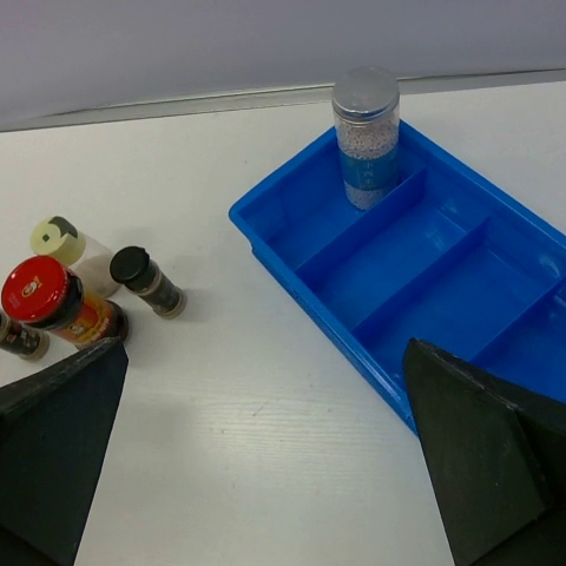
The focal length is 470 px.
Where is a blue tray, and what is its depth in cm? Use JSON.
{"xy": [454, 283], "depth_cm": 46.4}
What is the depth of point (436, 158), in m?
0.441
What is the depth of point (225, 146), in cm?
62.1
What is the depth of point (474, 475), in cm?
9.5
